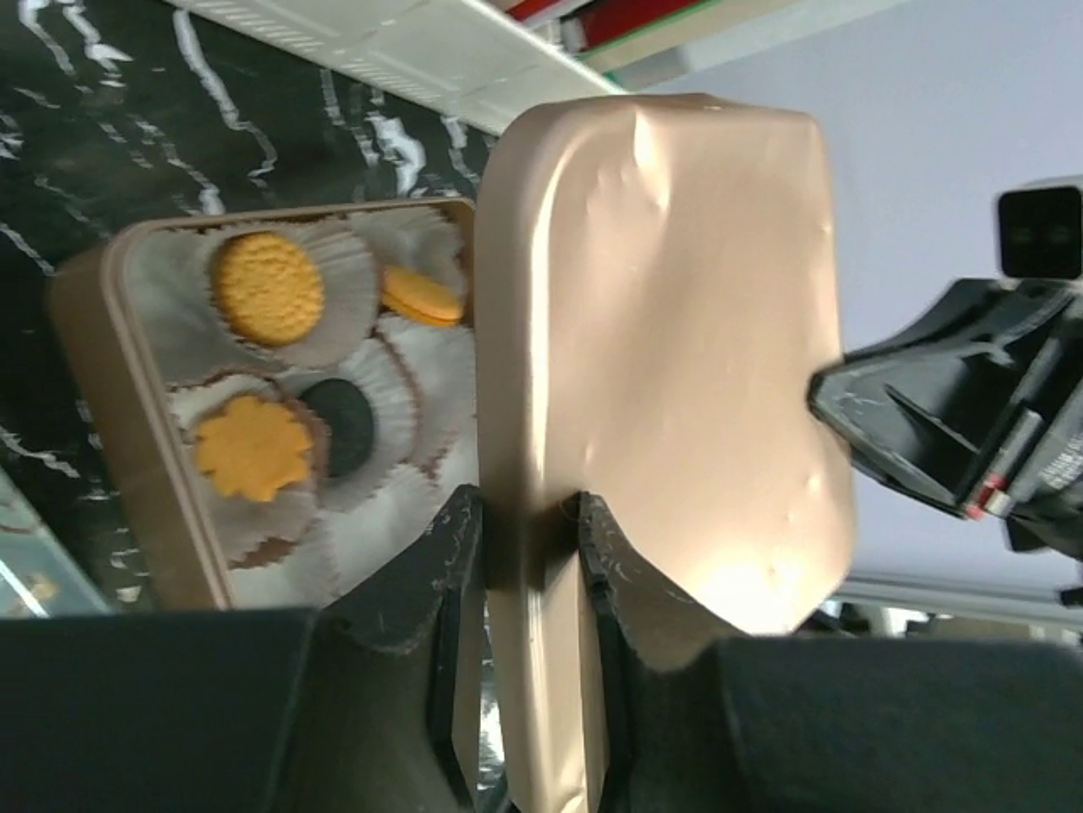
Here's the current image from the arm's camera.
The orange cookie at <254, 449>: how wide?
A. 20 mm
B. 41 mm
B
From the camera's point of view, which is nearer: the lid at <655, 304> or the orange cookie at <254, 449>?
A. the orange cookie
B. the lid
B
